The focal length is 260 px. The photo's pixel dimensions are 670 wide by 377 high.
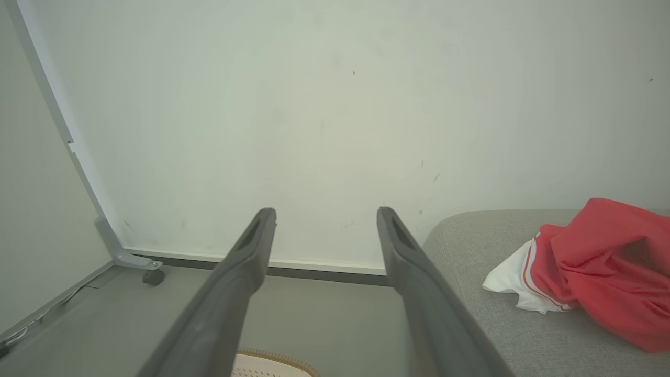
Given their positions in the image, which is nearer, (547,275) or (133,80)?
(547,275)

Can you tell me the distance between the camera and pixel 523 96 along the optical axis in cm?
48.7

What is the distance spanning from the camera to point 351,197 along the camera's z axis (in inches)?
26.43

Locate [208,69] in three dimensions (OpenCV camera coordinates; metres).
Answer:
(-0.311, -0.339, 0.609)

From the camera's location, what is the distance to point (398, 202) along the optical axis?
0.646 meters

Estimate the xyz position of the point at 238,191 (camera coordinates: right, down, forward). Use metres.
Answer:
(-0.285, -0.048, 0.746)

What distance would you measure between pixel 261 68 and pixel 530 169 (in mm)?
646

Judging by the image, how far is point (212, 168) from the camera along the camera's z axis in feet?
2.404

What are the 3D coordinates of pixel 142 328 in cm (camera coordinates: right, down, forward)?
(-56.5, 35.2, 71.3)

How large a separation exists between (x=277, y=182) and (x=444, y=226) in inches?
17.57

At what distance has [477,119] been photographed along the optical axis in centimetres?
52.6

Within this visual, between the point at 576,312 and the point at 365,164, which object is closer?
the point at 576,312

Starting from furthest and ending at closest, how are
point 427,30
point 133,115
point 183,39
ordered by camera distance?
point 133,115
point 183,39
point 427,30

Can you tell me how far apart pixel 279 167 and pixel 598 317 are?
2.108 ft

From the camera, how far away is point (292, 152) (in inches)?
25.77

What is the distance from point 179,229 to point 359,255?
629 mm

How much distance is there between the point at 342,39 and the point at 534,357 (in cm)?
59.6

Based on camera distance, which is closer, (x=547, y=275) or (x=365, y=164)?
(x=547, y=275)

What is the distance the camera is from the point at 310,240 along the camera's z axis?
0.765m

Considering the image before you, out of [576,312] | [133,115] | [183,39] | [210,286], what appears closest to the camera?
[210,286]

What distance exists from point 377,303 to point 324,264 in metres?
0.194

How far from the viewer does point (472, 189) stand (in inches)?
23.28

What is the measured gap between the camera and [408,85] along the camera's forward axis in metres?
0.529
